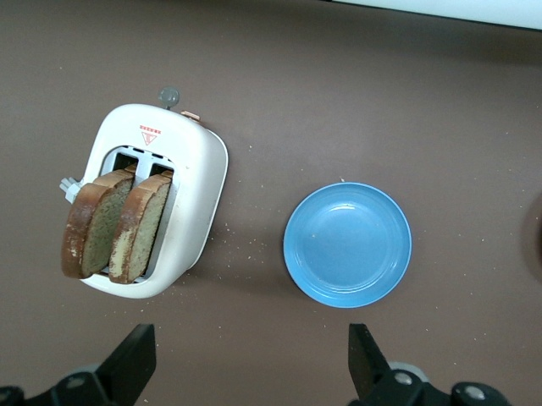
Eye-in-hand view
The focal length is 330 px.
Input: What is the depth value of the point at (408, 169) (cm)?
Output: It's 52.3cm away.
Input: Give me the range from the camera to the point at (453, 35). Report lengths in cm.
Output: Its depth is about 50.8cm.
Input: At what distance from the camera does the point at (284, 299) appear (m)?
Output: I'd say 0.538m.
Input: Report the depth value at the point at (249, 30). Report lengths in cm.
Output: Somewhere near 50.4cm.
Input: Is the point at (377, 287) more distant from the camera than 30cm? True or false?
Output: True.
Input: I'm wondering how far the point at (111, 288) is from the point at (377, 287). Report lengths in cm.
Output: Best guess: 38.1cm.
